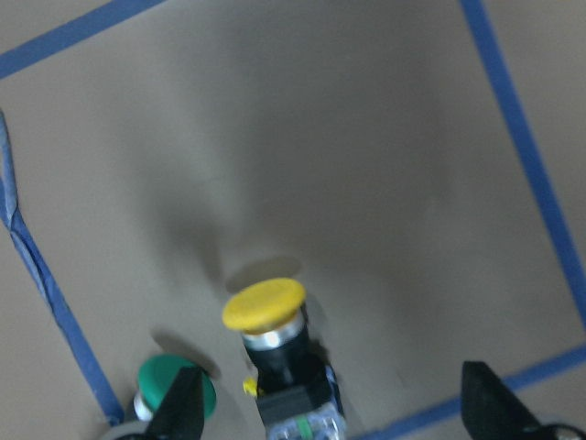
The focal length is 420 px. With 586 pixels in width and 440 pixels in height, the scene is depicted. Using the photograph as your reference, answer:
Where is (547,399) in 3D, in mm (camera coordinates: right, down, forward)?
(137, 97, 231)

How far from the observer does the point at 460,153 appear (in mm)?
212

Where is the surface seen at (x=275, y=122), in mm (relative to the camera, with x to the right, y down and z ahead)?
(-10, -49, 209)

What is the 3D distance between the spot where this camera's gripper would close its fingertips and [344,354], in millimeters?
69

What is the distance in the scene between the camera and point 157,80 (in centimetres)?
20.6

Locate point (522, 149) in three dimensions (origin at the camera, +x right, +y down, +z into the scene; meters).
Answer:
(0.113, -0.036, 0.212)

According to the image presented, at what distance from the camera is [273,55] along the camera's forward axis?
0.205 m

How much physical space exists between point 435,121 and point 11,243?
224 millimetres

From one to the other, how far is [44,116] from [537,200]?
24.9 centimetres

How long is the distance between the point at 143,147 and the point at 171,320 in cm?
9.1

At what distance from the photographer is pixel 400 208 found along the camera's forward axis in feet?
0.707

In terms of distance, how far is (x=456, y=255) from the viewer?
0.219 meters

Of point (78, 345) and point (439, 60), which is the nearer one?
point (439, 60)

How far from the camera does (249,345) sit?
200 millimetres

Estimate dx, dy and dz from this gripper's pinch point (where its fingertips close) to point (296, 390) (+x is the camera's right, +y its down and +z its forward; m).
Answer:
(-0.012, 0.022, 0.041)

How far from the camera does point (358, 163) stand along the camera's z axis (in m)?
0.212

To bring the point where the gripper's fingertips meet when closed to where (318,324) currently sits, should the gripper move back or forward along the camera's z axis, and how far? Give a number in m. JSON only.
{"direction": "forward", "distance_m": 0.064}

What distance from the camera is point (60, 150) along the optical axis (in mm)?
211

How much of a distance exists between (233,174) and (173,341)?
9.5 cm

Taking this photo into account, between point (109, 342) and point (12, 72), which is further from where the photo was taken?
point (109, 342)

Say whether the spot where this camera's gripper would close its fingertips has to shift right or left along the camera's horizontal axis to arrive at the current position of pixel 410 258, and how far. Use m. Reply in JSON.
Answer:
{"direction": "right", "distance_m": 0.047}

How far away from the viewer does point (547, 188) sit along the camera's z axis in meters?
0.215

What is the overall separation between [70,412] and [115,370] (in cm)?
3.7

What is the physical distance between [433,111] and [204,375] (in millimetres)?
180
